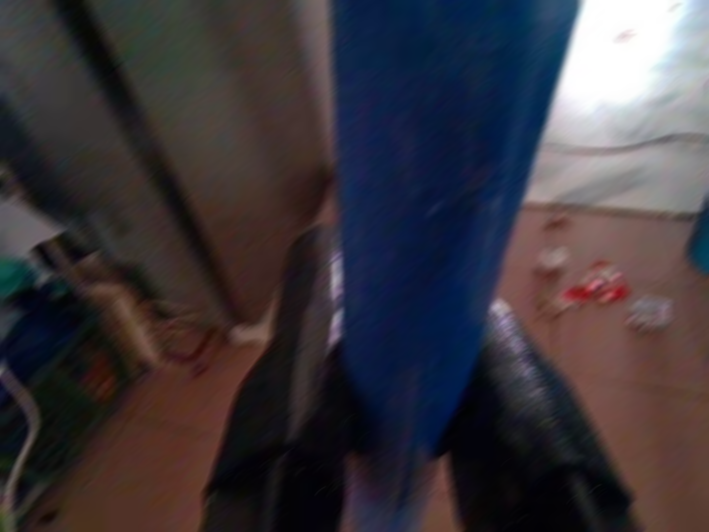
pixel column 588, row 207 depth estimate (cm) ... 124
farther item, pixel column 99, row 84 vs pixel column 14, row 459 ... pixel column 14, row 459
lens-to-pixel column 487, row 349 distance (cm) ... 7
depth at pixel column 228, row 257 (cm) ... 87
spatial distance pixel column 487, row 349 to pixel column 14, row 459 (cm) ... 94
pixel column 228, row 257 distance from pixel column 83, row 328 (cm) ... 29
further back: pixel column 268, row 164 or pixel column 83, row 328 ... pixel column 268, row 164
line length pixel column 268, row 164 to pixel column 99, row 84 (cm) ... 40
